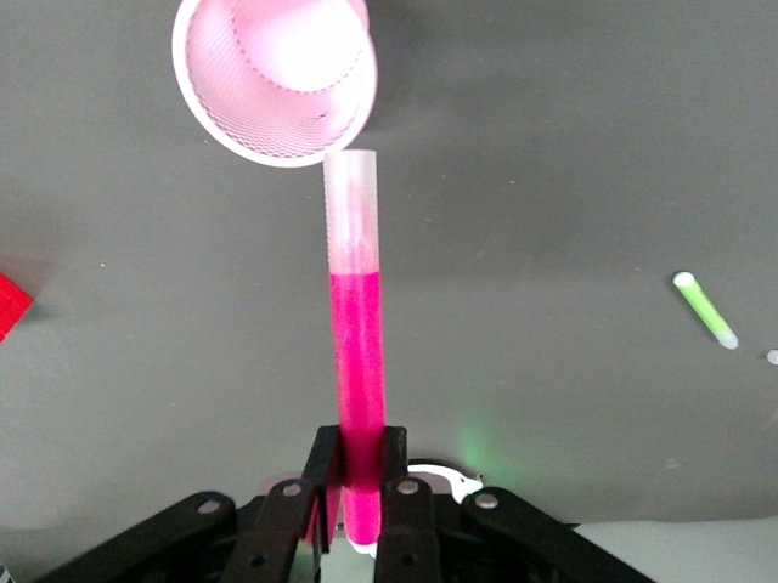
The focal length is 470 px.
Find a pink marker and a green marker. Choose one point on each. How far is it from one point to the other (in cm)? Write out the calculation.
Pink marker: at (349, 169), depth: about 12.3 cm
Green marker: at (685, 279), depth: about 42.5 cm
Difference in the image plane: about 27.8 cm
Depth difference = 42.5 - 12.3 = 30.2 cm
Total distance = sqrt(difference in the image plane^2 + depth difference^2) = sqrt(27.8^2 + 30.2^2) = 41.0 cm
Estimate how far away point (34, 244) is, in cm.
38.2
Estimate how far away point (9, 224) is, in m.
0.368
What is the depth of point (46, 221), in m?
0.368
